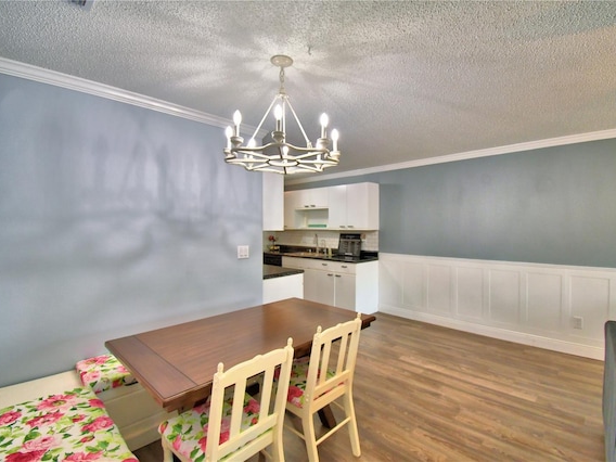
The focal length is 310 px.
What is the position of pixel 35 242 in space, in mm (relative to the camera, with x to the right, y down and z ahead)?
(-1719, 72, 2025)

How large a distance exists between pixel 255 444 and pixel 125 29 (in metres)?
2.10

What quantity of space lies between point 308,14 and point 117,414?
8.26 feet

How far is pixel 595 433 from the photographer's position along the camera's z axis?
2.00 meters

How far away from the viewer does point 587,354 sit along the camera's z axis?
3082 millimetres

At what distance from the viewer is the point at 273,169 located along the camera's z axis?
7.16 feet

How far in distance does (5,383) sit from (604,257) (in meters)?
5.04

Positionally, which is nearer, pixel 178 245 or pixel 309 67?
pixel 309 67

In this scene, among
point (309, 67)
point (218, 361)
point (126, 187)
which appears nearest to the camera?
point (218, 361)

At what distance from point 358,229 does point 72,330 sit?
144 inches

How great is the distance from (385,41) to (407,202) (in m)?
3.22

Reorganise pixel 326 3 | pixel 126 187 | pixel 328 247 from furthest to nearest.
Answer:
pixel 328 247, pixel 126 187, pixel 326 3

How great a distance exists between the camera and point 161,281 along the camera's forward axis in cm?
253

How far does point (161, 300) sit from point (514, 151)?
4059 mm

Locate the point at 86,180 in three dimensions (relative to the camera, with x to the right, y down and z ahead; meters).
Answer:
(-1.52, -0.35, 2.19)

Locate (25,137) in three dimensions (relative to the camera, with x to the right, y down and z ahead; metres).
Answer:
(-1.75, -0.58, 1.99)

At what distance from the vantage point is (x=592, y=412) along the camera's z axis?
7.27 ft

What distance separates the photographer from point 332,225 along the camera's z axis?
5.15 metres

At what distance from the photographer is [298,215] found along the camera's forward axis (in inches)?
230

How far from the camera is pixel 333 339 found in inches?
66.0

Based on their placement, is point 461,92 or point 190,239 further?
point 190,239

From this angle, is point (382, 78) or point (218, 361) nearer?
point (218, 361)

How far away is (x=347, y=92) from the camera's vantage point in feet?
7.21
